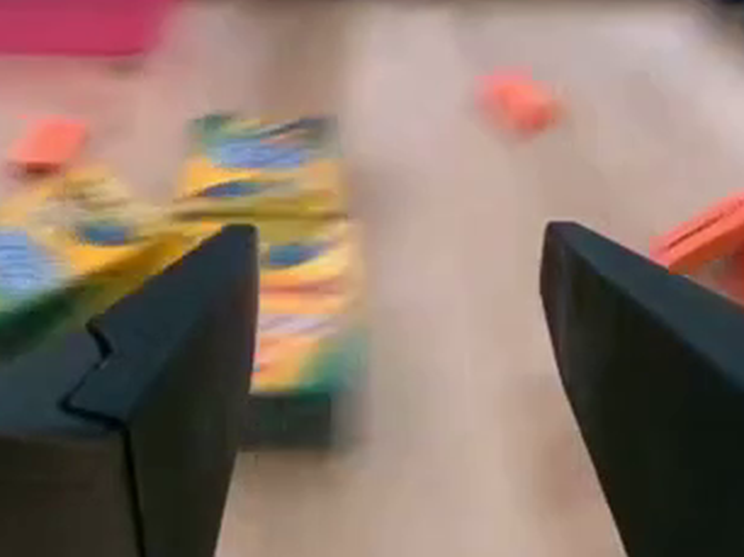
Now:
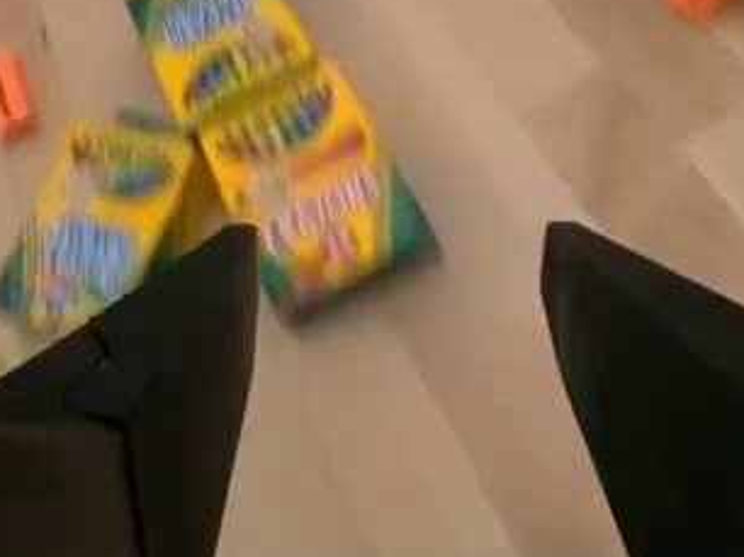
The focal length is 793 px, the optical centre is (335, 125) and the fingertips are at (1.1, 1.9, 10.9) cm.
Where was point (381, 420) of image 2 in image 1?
out of view
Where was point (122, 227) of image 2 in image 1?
[62, 254]
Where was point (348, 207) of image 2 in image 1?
[290, 331]
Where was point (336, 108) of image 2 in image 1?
[332, 257]
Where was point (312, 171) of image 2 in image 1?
[272, 291]
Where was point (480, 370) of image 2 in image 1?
out of view
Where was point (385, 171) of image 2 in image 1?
[346, 328]
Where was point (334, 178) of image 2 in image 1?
[290, 306]
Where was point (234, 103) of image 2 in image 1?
[237, 213]
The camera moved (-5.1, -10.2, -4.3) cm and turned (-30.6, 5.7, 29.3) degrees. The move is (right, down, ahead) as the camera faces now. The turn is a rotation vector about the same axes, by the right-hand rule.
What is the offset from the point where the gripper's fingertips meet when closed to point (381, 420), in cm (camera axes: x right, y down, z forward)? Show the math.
Match in image 1: out of view, so can't triangulate
Depth ≈ 31.2 cm
Right of the camera = (x - centre x) · depth / focal length = (381 - 335) · 31.2 / 793 = 1.8 cm
Down from the camera = (y - centre y) · depth / focal length = (420 - 125) · 31.2 / 793 = 11.6 cm
Offset = (right, down, depth) - fingertips = (1.8, 11.6, 31.2) - (1.1, 1.9, 10.9) = (0.7, 9.7, 20.3) cm
Between the fingers? no
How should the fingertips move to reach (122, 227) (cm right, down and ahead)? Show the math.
Match in image 1: (62, 254)
Lens distortion: small
Without the rotation = (62, 254) rotated by (30.6, -5.7, -29.3) degrees = (-37, -18)
Parallax in y = -18 - 227 = -245 px
Pixels from centre = -18 - 125 = -143 px
Depth = (focal length · move down - pixels from centre · move ahead) / parallax = (793 · (-10.2) - (-143) · (-4.3)) / (-245) = (-8088.6 - 614.9) / (-245) = -8703.5 / (-245) = 35.5 cm
Right of the camera = (x - centre x) · depth / focal length = (122 - 335) · 35.5 / 793 = -9.5 cm
Down from the camera = (y - centre y) · depth / focal length = (227 - 125) · 35.5 / 793 = 4.6 cm
Offset = (right, down, depth) - fingertips = (-9.5, 4.6, 35.5) - (1.1, 1.9, 10.9) = (-10.6, 2.7, 24.6) cm
Between the fingers? no
